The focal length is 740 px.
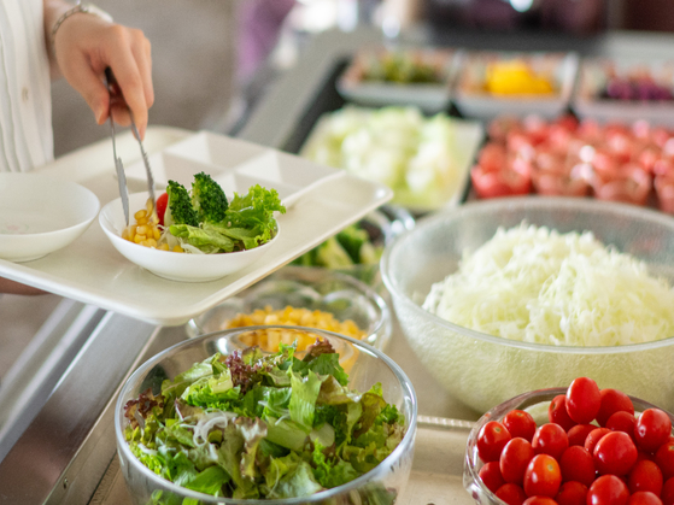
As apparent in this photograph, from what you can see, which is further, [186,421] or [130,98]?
[130,98]

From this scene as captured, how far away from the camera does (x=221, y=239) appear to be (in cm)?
83

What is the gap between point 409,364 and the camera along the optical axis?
1168 mm

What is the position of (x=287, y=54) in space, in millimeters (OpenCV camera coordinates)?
(-296, -1182, 4405)

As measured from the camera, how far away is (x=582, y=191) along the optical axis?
1.71 meters

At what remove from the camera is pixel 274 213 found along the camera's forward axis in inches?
38.9

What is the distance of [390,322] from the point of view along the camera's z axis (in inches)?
45.3

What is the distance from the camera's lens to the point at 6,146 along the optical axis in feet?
3.79

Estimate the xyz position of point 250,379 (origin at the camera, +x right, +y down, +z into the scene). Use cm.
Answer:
(-10, 14, 81)

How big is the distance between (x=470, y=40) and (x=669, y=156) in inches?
41.9

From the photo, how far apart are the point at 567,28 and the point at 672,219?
5.74 feet

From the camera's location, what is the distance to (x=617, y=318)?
3.33 ft

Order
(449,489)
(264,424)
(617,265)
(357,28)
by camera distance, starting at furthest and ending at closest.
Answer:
(357,28) > (617,265) > (449,489) > (264,424)

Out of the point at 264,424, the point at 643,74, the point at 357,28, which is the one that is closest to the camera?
the point at 264,424

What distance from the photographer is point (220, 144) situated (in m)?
1.25

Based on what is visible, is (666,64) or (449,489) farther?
(666,64)

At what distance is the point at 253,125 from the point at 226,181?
0.76 meters

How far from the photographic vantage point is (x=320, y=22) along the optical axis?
5.67 m

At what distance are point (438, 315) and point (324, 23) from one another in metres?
4.92

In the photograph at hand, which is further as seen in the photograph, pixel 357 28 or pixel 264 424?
pixel 357 28

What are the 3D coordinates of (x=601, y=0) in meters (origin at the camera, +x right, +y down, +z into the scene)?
(0.99, -0.95, 2.78)

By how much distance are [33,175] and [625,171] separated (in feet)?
4.40

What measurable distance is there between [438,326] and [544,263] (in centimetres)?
24
